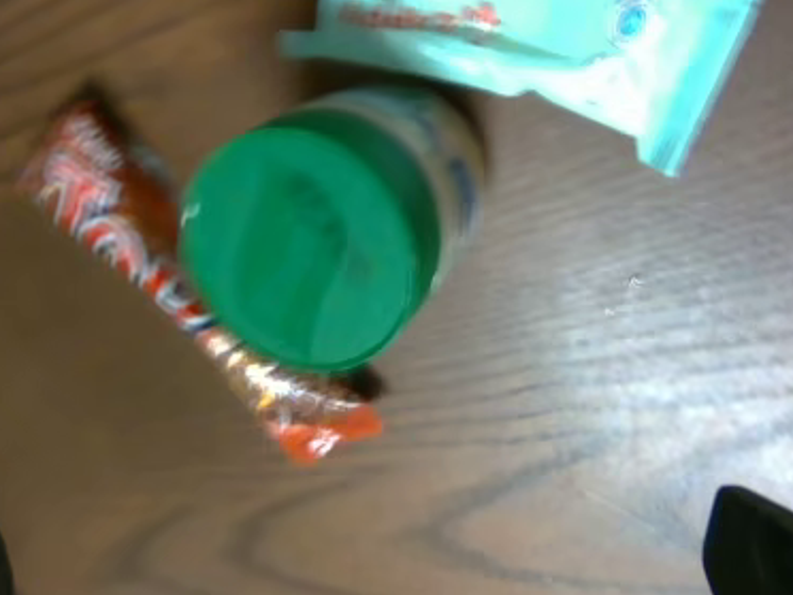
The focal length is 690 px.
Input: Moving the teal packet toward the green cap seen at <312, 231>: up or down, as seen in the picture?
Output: down
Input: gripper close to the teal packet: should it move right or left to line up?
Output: right
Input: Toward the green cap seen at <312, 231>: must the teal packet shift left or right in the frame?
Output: left
